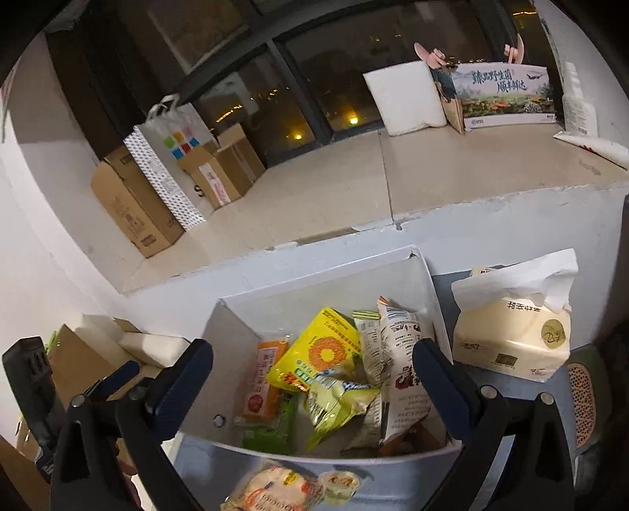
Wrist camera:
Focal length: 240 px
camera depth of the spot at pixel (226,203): 71 cm
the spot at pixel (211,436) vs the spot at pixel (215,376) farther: the spot at pixel (215,376)
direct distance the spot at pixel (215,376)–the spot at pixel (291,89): 79 cm
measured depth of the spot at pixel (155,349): 77 cm
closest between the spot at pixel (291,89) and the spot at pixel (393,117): the spot at pixel (393,117)
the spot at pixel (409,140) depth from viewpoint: 46 cm
